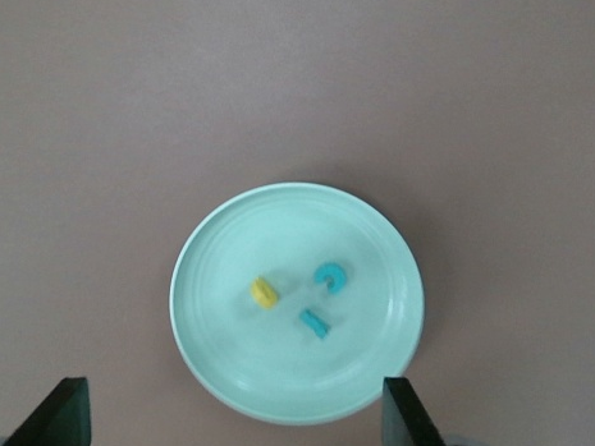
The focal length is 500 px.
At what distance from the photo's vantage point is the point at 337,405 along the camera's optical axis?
41.5 cm

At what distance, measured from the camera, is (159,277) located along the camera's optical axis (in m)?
0.41

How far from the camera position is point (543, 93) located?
38.4 centimetres

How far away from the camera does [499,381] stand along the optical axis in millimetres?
433

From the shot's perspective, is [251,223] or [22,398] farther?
[22,398]

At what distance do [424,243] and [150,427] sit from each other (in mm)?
288

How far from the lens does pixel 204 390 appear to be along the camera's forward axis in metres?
0.43

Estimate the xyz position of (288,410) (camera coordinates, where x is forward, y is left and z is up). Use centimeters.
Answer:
(41.7, 0.8, -15.5)

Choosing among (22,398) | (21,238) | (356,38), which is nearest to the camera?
(356,38)

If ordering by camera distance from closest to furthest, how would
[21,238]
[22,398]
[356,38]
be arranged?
[356,38], [21,238], [22,398]

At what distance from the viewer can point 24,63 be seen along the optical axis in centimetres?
37.4

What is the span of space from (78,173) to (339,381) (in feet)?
0.90

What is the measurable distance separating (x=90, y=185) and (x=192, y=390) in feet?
0.64

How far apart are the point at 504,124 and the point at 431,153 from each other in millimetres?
59

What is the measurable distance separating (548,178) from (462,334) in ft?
0.47

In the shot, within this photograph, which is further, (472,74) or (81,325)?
(81,325)

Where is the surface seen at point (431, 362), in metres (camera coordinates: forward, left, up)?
(0.429, -0.113, -0.117)

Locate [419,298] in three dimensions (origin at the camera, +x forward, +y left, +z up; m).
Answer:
(0.389, -0.093, -0.057)

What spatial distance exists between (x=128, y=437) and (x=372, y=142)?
13.19 inches

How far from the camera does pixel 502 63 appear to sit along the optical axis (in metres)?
0.38

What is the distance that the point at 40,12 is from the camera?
36.7cm

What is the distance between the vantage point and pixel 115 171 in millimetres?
393

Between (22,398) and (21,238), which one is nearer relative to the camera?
(21,238)
